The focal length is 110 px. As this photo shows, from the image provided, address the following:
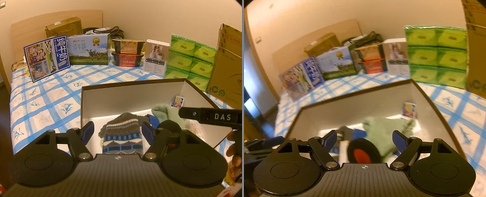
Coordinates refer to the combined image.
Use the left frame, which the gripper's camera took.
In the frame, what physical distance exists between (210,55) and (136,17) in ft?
3.451

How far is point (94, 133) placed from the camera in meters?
0.295

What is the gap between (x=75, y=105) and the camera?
0.390m

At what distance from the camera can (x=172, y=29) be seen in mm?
904

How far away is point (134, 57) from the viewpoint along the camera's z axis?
2.159ft

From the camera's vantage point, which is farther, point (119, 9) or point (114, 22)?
point (114, 22)

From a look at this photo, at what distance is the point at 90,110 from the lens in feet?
1.037

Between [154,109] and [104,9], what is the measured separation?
1739mm

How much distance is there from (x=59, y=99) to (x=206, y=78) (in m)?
0.720

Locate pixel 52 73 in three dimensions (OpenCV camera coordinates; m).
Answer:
(-0.407, -0.141, 0.606)

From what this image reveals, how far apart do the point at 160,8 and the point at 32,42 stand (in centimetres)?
146.4

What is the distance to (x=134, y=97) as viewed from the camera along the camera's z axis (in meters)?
0.326

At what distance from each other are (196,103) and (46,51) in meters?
0.757

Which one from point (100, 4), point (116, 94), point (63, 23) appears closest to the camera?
point (116, 94)

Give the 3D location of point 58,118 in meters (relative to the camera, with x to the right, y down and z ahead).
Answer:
(-0.198, 0.075, 0.331)

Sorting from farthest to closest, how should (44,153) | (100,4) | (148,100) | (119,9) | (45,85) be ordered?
(100,4) → (119,9) → (45,85) → (148,100) → (44,153)

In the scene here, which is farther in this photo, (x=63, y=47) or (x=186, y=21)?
(x=186, y=21)

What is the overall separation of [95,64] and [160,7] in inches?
37.41

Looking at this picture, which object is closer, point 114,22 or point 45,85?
point 45,85

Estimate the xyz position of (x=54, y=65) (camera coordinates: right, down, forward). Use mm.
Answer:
(-392, -188, 599)

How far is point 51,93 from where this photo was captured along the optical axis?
0.449 m

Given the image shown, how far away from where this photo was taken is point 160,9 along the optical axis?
865 mm

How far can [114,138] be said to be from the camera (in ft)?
0.799
